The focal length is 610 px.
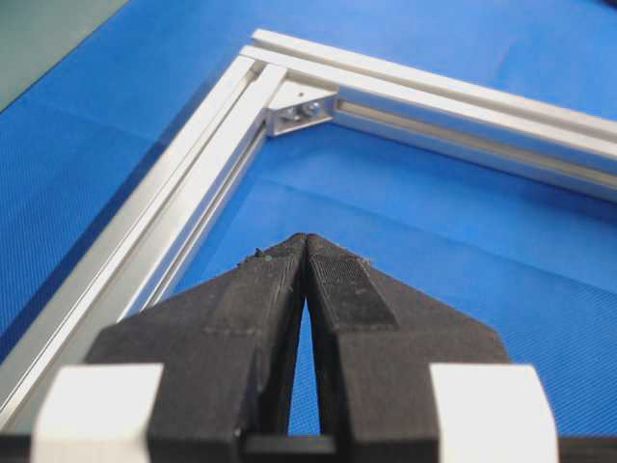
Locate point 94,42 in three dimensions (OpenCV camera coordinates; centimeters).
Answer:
(-12.3, -11.3, 37.3)

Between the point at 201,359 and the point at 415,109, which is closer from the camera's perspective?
the point at 201,359

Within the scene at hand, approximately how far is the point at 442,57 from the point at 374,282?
12.71 inches

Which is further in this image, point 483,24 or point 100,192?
point 483,24

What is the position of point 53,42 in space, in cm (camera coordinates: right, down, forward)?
(-14.8, -11.2, 37.2)

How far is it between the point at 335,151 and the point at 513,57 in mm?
157

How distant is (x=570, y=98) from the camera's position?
1.216ft

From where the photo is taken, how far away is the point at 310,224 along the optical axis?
288mm

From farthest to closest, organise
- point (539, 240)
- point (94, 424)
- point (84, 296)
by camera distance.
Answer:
point (539, 240)
point (84, 296)
point (94, 424)

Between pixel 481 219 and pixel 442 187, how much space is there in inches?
1.02

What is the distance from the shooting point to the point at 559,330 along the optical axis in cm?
25.9

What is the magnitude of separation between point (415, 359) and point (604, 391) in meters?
0.209

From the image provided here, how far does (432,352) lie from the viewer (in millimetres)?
71

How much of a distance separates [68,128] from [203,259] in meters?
0.115

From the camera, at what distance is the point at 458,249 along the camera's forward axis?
285 millimetres

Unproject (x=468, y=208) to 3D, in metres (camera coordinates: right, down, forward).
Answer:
(0.084, -0.009, 0.302)

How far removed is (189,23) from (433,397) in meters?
0.373

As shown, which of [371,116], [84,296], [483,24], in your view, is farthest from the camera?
[483,24]

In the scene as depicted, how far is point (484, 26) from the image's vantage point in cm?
42.0

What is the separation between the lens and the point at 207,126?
0.952 ft

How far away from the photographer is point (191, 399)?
0.211 ft

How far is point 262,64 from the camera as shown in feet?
1.069

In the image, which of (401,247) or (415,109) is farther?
(415,109)
